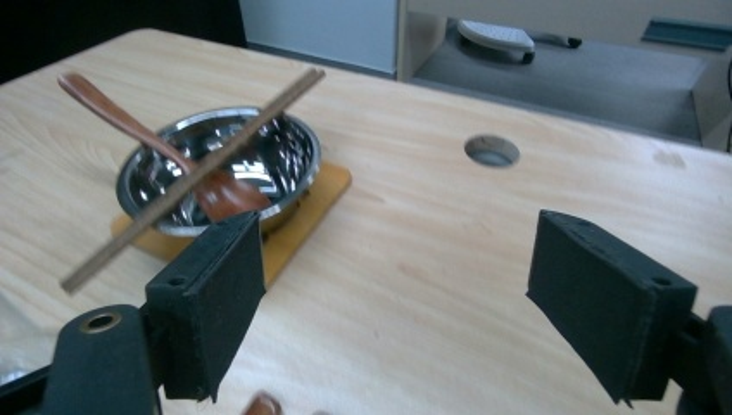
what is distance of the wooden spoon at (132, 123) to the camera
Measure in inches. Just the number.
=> 11
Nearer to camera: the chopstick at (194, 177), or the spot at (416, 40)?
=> chopstick at (194, 177)
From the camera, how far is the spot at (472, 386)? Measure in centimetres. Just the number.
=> 20
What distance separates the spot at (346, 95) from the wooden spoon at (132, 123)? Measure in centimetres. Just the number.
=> 22
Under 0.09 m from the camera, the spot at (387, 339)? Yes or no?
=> no
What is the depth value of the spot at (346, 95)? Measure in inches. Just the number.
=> 16
